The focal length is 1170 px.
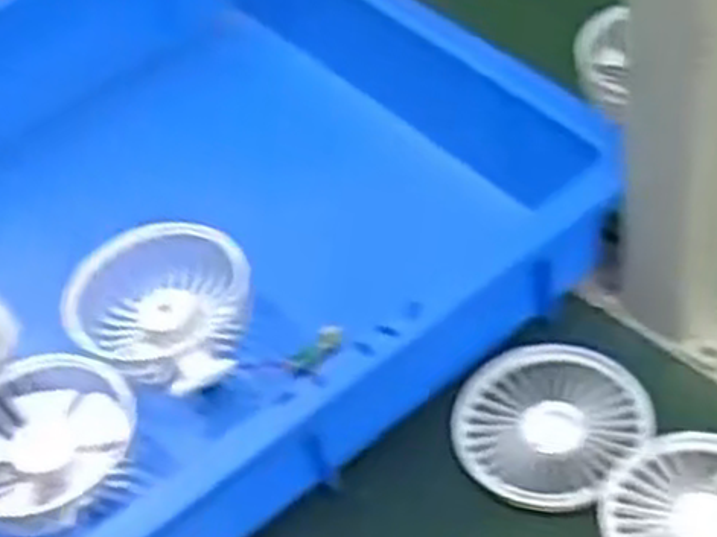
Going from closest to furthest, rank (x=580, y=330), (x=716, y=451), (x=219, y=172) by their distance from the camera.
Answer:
1. (x=716, y=451)
2. (x=580, y=330)
3. (x=219, y=172)

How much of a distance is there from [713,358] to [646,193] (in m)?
0.090

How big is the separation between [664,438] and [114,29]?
43.8 cm

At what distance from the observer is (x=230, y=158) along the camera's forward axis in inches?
31.76

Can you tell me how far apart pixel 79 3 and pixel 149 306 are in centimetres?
23.1

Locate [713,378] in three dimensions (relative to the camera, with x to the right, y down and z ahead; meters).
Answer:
(0.166, 0.051, 0.534)

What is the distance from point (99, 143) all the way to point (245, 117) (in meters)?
0.096

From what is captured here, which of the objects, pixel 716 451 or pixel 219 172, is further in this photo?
pixel 219 172

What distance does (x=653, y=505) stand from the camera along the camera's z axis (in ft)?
1.568

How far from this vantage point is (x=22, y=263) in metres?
0.807

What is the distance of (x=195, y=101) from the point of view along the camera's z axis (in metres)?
0.801

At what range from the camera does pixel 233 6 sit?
76.4 centimetres

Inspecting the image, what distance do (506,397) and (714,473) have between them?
106 millimetres

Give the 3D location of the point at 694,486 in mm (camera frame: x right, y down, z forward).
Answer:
(145, 93, 485)

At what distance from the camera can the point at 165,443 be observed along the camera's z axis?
0.562m

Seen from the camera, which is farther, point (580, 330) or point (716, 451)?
point (580, 330)

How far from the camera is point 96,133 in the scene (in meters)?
0.787

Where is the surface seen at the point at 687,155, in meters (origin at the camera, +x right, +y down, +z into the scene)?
(0.135, -0.046, 0.479)

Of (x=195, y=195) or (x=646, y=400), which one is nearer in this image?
(x=646, y=400)

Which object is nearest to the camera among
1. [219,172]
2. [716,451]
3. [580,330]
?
[716,451]

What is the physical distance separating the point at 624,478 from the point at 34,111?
44.9 cm

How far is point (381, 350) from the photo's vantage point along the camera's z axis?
48.7cm

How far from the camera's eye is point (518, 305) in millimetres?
552
